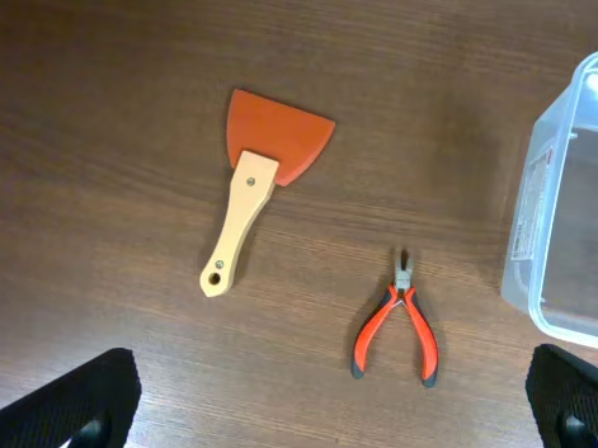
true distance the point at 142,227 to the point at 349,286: 197 millimeters
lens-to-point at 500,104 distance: 346 millimeters
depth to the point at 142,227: 393 millimeters
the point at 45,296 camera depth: 404 millimeters
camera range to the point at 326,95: 374 millimeters
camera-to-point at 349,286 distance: 356 millimeters
